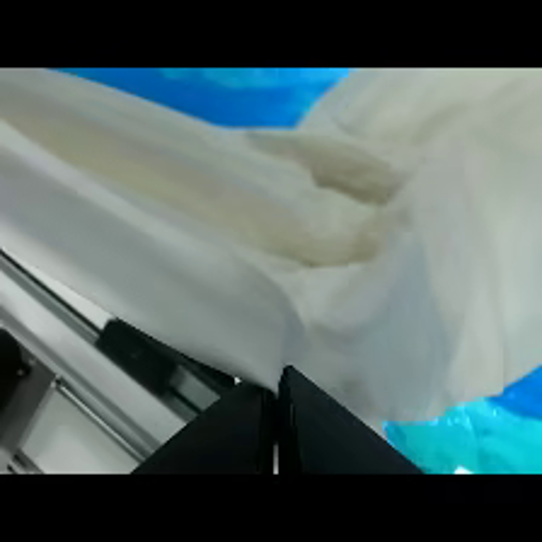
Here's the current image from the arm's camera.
Need depth of the surface at (235, 422) from the camera. Report lengths in inches. Tell me briefly.
=> The range from the camera to the surface at (235, 422) is 5.1 in.
Say the depth of the surface at (342, 446). Report lengths in inches. Tell me briefly.
=> The surface at (342, 446) has a depth from the camera of 4.6 in.
I'd like the distance from the camera to the surface at (378, 451). Report lengths in inches. Tell me briefly.
=> The depth of the surface at (378, 451) is 4.6 in.
What distance is the surface at (218, 441) from the camera at, in inches? Tell me briefly.
=> The surface at (218, 441) lies at roughly 4.7 in from the camera.
